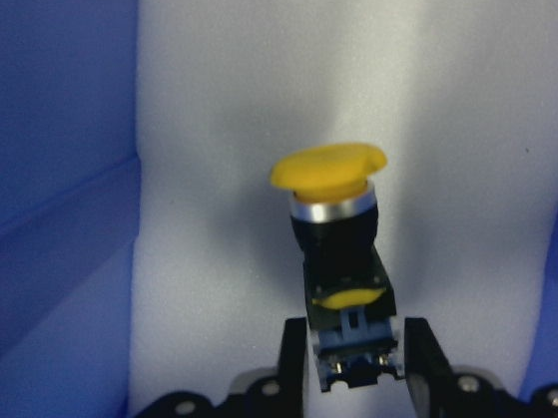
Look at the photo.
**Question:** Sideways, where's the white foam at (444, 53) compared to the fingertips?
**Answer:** 1.4 inches to the right.

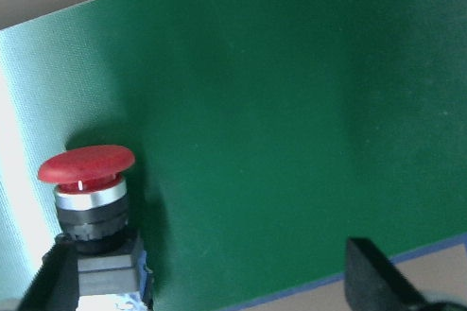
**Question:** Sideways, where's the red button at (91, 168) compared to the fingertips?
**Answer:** 1.8 inches to the left.

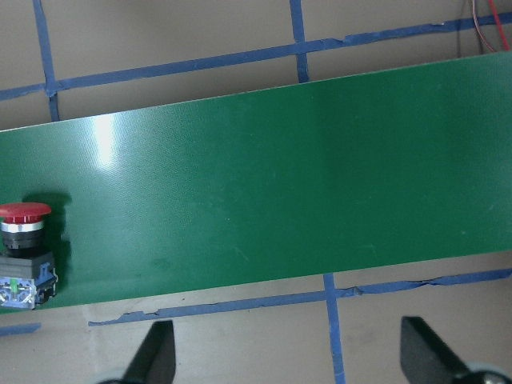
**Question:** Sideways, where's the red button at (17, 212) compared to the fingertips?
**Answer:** 7.7 inches to the left.

